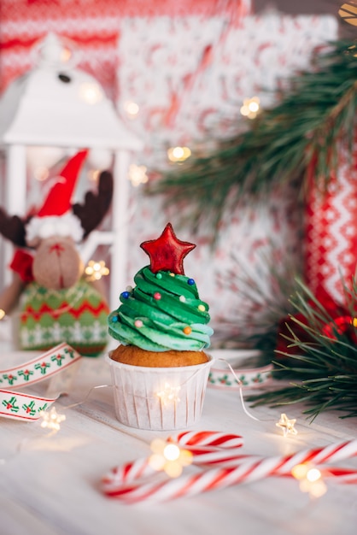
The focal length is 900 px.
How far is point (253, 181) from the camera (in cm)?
80.4
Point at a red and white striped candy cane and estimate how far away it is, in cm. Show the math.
Location: (188, 441)
Endpoints: (102, 480), (241, 437)
Apparent span = sqrt((241 - 102)^2 + (480 - 437)^2) = 145 px
True span: about 8.4 cm
Distance = focal length * true span / apparent span = 900 * 8.4 / 145 = 52.1 cm
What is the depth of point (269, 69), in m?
0.800
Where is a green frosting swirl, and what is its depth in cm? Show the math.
Location: (161, 314)
Endpoints: (114, 310), (209, 319)
Apparent span = sqrt((209 - 114)^2 + (319 - 310)^2) = 95 px
True span: about 6.0 cm
Distance = focal length * true span / apparent span = 900 * 6.0 / 95 = 56.8 cm
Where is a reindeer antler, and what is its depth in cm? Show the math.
Location: (95, 204)
Endpoints: (83, 237), (110, 173)
Apparent span = sqrt((110 - 83)^2 + (237 - 173)^2) = 69 px
True span: about 5.8 cm
Distance = focal length * true span / apparent span = 900 * 5.8 / 69 = 75.7 cm
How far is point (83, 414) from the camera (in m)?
0.592
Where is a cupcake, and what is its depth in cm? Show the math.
Location: (160, 341)
Endpoints: (155, 428), (169, 223)
Apparent span = sqrt((169 - 155)^2 + (428 - 223)^2) = 205 px
True span: about 12.9 cm
Distance = focal length * true span / apparent span = 900 * 12.9 / 205 = 56.6 cm
